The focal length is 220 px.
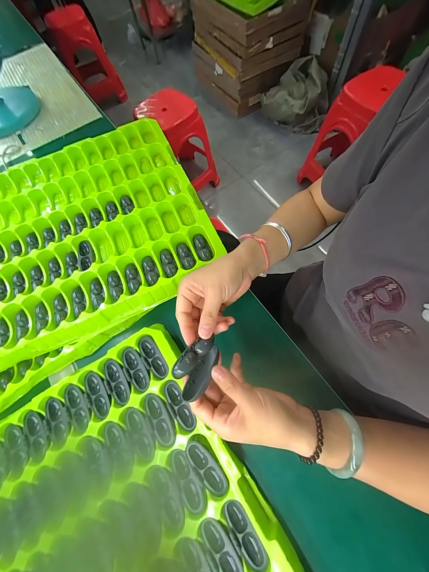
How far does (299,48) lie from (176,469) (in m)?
2.028

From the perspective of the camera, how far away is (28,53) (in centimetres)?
73.8

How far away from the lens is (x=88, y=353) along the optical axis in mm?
346

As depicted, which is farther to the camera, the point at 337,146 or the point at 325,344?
the point at 337,146

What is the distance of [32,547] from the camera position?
25.5cm

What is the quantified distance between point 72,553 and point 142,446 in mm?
122

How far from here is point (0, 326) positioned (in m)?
0.345

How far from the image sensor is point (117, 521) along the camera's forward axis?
25.4cm

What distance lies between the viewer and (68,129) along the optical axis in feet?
1.871

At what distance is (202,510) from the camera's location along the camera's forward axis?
0.833 feet

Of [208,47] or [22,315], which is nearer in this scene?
[22,315]

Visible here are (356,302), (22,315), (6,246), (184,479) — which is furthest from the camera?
(6,246)

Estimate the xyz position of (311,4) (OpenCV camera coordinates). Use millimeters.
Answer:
(529, -1539, 1188)

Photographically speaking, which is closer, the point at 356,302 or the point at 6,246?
the point at 356,302

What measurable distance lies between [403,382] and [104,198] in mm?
507

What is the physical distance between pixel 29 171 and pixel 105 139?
170 millimetres

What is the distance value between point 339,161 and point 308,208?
0.229 feet

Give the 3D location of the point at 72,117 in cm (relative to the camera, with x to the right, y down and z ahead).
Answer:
(-38.8, -46.1, 59.6)

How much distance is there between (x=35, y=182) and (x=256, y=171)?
122.0cm

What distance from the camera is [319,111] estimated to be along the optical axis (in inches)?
52.91

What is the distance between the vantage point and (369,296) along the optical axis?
214 mm

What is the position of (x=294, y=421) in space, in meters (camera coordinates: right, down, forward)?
(0.081, 0.137, 0.220)

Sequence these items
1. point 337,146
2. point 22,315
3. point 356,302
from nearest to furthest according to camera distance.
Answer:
point 356,302
point 22,315
point 337,146
